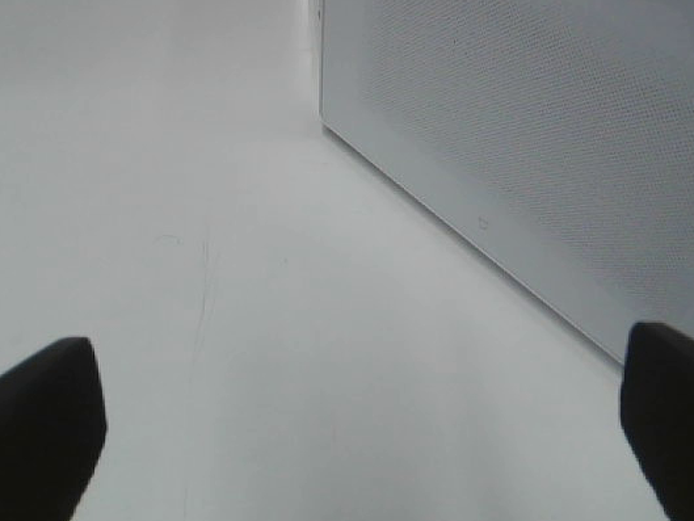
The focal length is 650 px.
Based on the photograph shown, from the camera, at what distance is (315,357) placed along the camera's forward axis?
0.409 meters

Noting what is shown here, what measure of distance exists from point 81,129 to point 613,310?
42.7 cm

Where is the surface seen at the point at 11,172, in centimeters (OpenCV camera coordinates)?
(-25.5, -6.8, 50.3)

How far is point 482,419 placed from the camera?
385 mm

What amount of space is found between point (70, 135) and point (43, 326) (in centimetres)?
18.3

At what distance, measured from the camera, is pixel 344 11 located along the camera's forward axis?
43.9 centimetres

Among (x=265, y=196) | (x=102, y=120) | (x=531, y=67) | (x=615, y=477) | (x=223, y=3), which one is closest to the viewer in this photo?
(x=531, y=67)

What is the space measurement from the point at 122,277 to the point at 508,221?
0.259 m

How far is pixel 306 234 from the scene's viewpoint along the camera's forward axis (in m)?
0.471

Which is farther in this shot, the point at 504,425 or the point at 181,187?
the point at 181,187

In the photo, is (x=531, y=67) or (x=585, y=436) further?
(x=585, y=436)

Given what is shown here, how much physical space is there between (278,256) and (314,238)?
3.0 cm

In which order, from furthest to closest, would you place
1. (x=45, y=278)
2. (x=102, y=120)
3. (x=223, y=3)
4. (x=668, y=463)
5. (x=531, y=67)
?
(x=223, y=3)
(x=102, y=120)
(x=45, y=278)
(x=531, y=67)
(x=668, y=463)

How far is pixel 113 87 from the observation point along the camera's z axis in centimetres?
57.1

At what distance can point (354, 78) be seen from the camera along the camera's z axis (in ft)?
1.546

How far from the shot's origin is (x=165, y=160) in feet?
1.690

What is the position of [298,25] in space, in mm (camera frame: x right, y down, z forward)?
(-49, -235, 638)

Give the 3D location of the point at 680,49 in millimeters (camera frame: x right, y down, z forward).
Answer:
(142, -90, 269)

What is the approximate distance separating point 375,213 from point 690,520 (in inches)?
15.37

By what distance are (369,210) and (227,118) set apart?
15.7cm

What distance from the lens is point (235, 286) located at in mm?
440

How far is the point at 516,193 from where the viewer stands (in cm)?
39.8

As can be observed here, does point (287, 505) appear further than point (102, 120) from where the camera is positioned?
No
